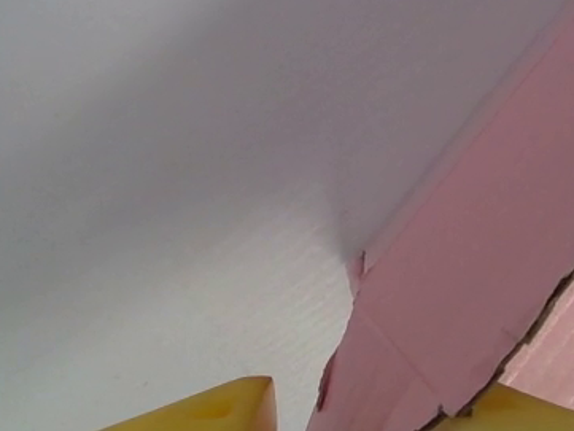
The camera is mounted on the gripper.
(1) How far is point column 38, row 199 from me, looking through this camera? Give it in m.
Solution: 0.218
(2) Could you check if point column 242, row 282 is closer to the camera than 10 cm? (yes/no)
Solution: No.
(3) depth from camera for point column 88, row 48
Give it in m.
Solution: 0.214
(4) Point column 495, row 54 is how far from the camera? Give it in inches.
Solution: 8.1
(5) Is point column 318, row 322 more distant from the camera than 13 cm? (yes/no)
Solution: Yes.
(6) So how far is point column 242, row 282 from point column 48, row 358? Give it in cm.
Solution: 7.1
